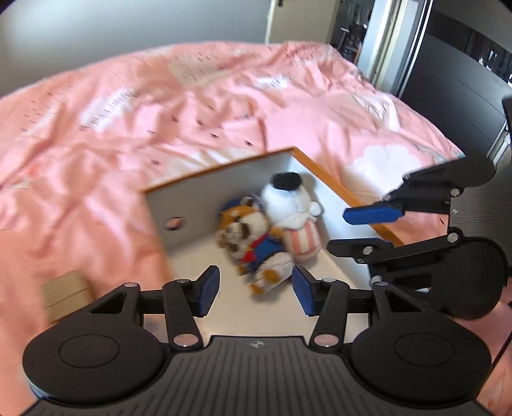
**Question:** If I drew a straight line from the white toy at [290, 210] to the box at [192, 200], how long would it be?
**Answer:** About 0.121m

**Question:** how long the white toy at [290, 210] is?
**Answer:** About 0.114m

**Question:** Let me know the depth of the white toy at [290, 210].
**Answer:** About 0.296m

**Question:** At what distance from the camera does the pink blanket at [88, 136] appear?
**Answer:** About 0.430m

